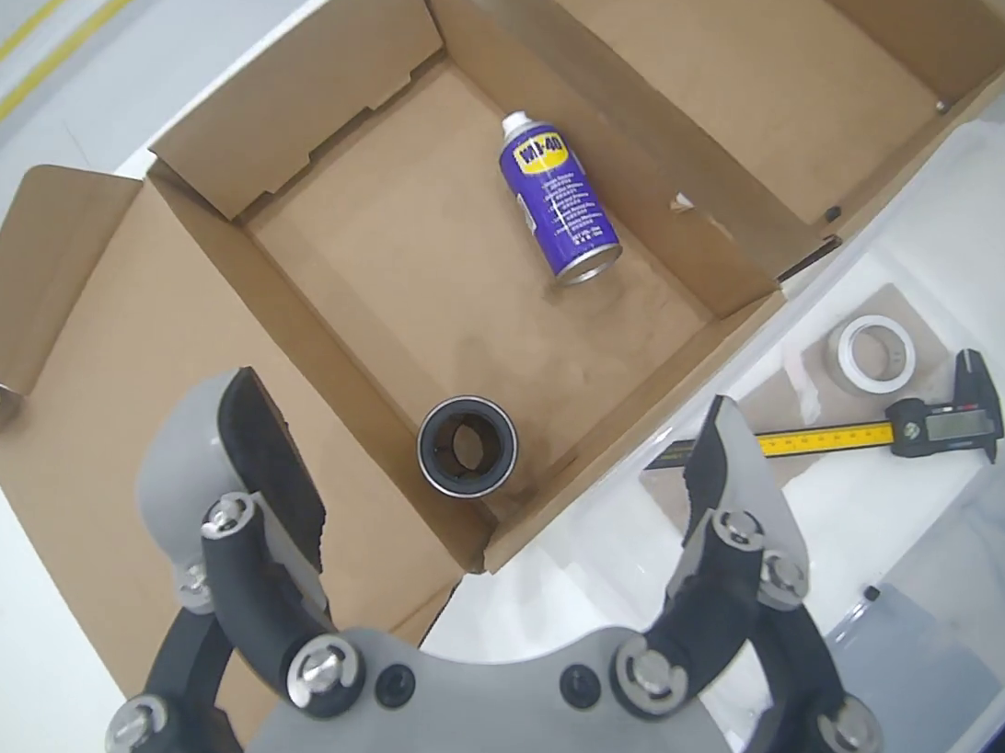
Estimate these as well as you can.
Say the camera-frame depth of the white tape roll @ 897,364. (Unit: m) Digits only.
0.263

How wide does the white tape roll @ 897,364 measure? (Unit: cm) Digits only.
5.4

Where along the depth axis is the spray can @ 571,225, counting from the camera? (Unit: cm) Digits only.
25.7

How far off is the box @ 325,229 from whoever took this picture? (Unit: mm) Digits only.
318

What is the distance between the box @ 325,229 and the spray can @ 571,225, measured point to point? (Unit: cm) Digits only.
17.8

